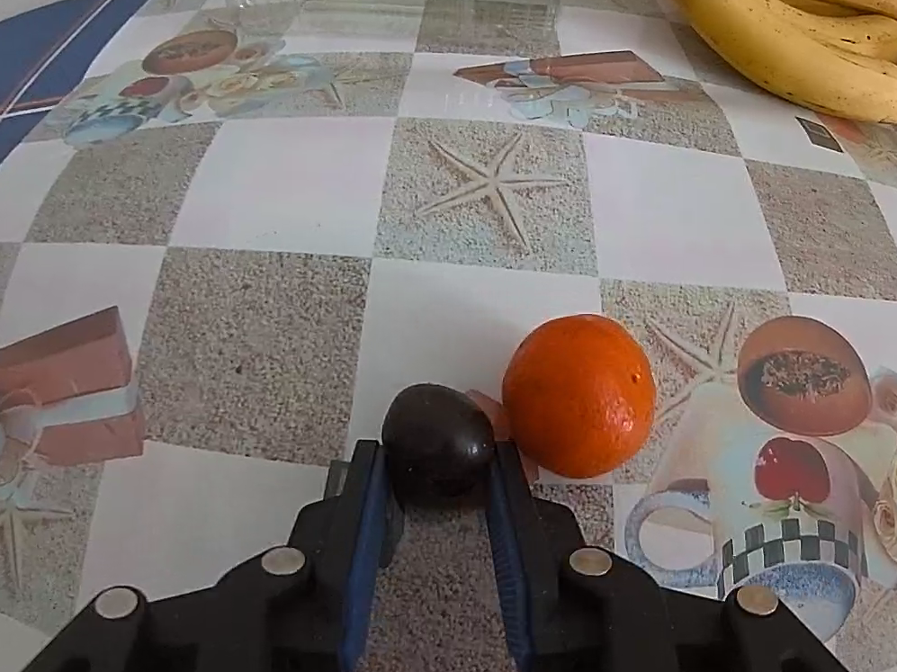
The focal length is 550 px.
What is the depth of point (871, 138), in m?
0.202
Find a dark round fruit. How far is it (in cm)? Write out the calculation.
Location: (436, 438)
Endpoints: (436, 385), (439, 502)
Size in the image = √((439 - 436)² + (502 - 385)²) = 117 px
Actual size ≈ 2.5 cm
Distance = focal length × actual size / size in the image = 550 × 2.5 / 117 = 11.8 cm
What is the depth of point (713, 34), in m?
0.207
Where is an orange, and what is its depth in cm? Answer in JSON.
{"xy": [577, 381], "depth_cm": 10.9}
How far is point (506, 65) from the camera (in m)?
0.221
